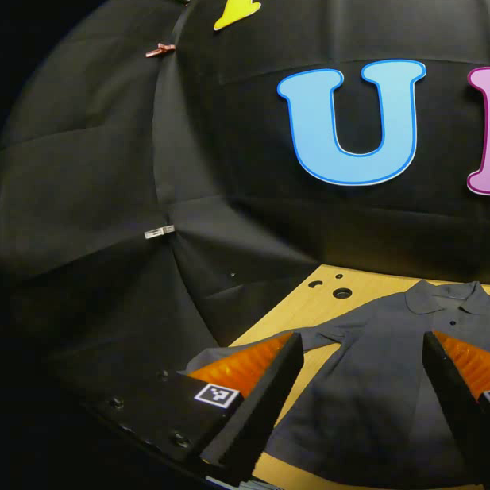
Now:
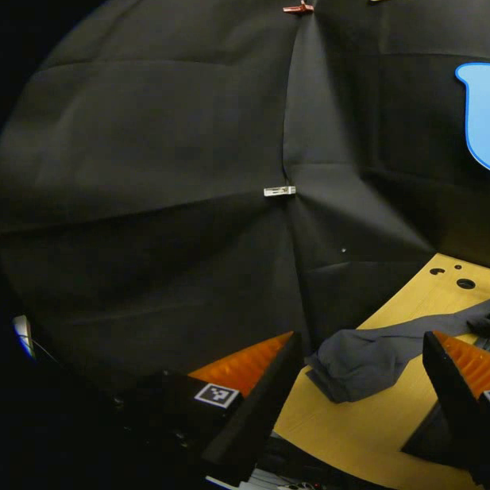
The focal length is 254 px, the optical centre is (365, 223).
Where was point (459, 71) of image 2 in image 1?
[280, 86]
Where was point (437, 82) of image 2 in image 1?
[264, 102]
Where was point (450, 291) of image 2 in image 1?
[324, 302]
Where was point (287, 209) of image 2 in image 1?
[172, 246]
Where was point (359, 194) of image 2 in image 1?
[229, 222]
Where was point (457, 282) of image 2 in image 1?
[334, 292]
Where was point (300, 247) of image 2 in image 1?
[191, 277]
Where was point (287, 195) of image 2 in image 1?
[166, 234]
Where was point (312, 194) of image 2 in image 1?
[190, 229]
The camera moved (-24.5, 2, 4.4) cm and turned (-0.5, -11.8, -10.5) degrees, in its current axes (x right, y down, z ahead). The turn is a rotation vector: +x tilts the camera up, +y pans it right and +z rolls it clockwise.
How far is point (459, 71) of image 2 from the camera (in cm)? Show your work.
Same point in image 1: (280, 86)
Lens distortion: too large to triangulate
Depth by eye ~ 47.2 cm
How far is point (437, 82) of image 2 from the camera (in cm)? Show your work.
Same point in image 1: (264, 102)
Lens distortion: too large to triangulate
Depth by eye ~ 51.8 cm
